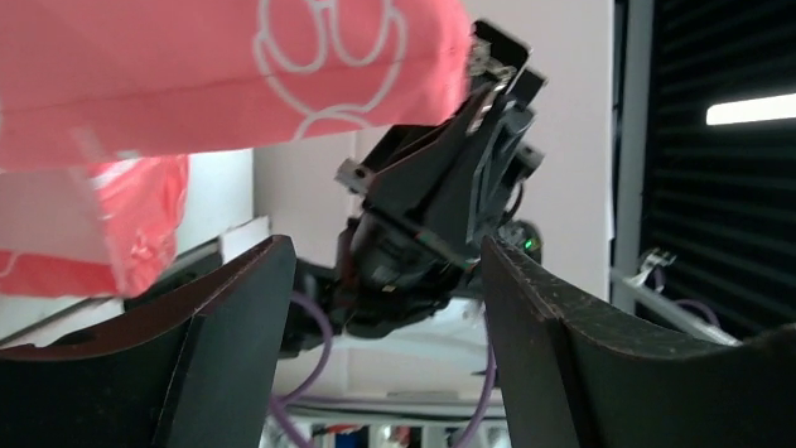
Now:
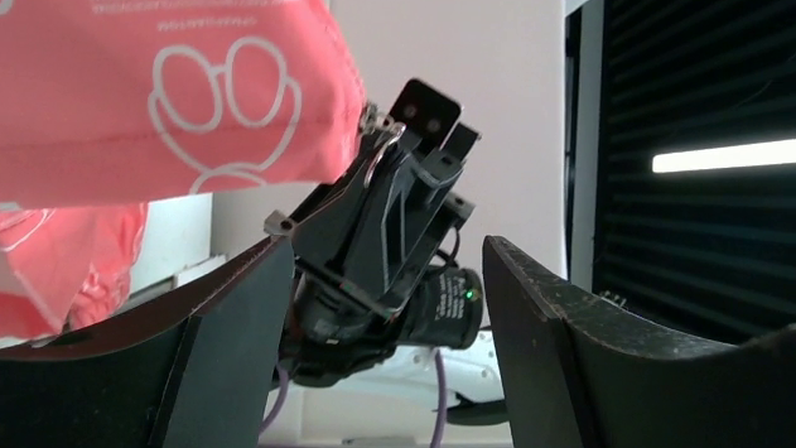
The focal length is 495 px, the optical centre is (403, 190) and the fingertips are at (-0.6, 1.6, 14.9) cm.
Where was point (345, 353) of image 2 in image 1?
[399, 304]
